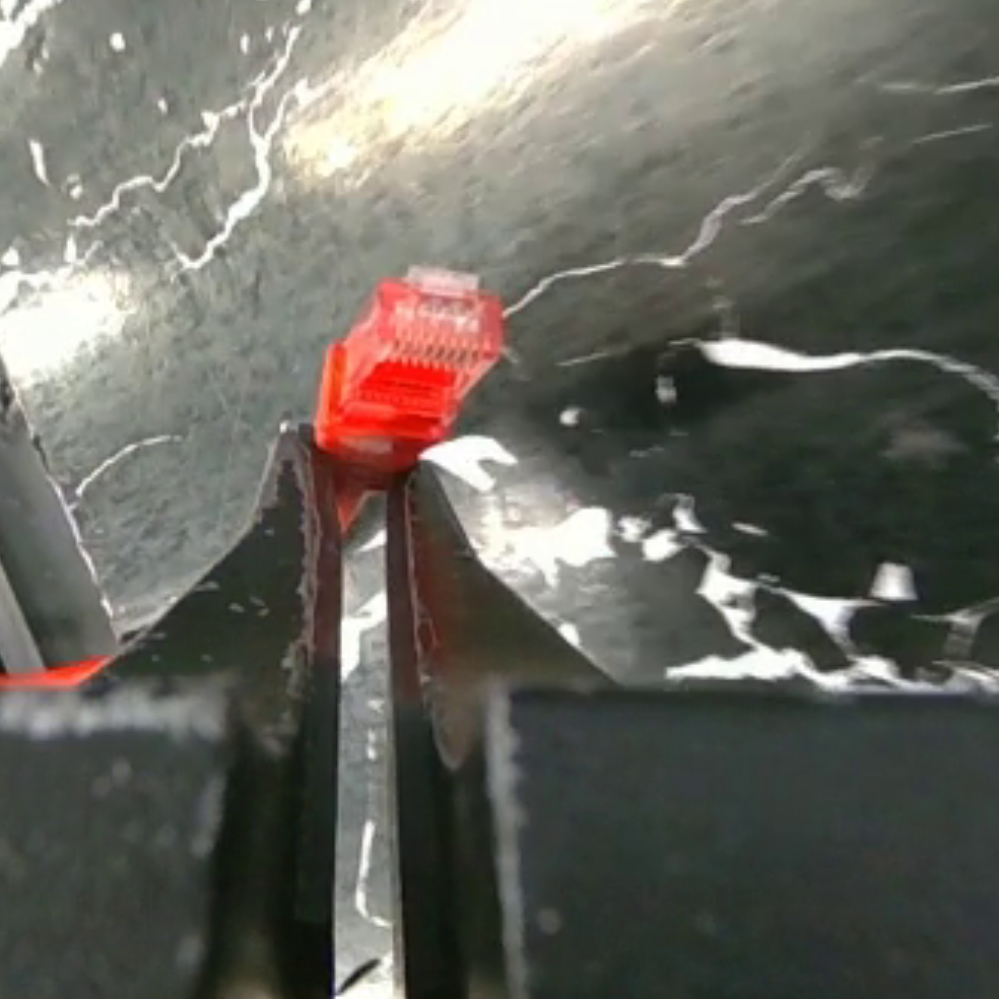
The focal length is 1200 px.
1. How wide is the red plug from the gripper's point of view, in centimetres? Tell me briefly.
I'd estimate 1.2 cm.
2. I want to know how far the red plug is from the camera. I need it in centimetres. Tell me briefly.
Roughly 10.8 cm from the viewpoint.
